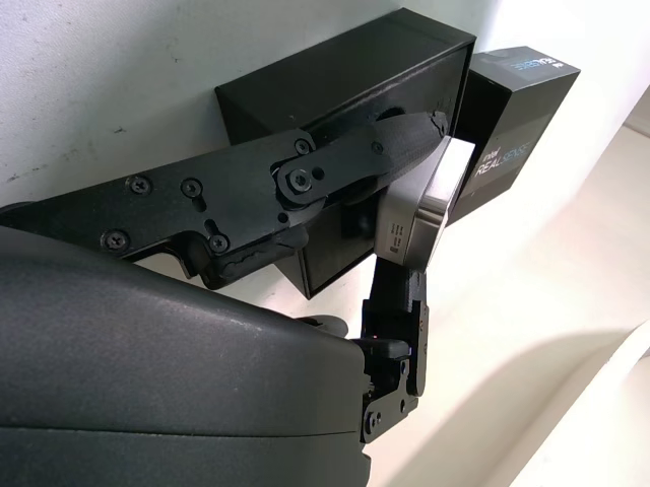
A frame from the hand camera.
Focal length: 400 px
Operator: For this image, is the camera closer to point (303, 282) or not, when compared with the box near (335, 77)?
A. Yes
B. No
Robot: B
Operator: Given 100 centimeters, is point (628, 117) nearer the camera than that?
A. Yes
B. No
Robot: A
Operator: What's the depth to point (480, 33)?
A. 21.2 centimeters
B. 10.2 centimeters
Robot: A
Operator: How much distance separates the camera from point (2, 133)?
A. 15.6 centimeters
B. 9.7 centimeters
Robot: B
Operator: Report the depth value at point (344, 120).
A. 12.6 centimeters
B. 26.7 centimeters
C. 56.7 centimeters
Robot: A
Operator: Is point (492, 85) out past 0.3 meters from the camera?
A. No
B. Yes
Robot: A
